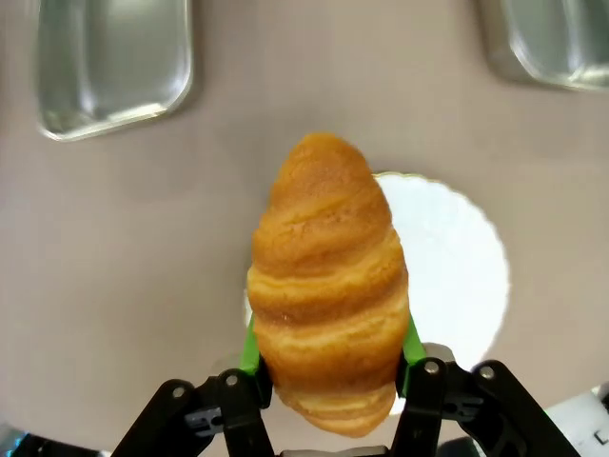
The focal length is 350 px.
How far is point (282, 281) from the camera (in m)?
0.11
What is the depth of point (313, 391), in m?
0.11
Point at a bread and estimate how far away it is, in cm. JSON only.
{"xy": [328, 275], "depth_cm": 10.4}
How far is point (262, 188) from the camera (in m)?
0.26
